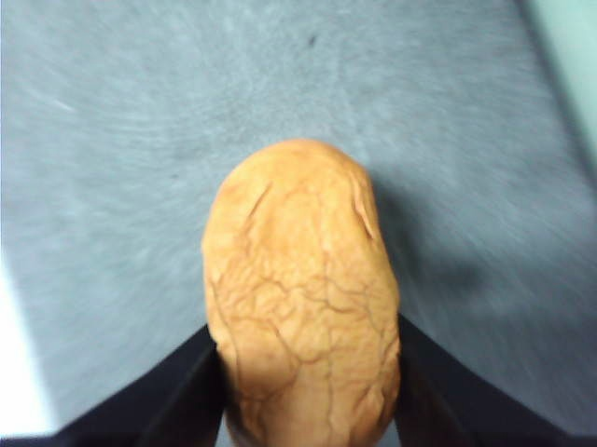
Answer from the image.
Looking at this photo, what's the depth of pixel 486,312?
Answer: Depth: 155 mm.
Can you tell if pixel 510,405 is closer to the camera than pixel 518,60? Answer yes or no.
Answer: Yes.
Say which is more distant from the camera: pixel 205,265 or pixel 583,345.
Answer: Pixel 583,345 is the farther one.
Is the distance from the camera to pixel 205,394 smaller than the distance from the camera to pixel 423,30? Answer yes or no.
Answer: Yes.
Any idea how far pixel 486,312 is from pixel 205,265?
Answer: Around 108 mm, point to point.
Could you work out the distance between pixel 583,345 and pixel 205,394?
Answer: 135 mm
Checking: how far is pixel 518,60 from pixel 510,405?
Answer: About 135 mm.
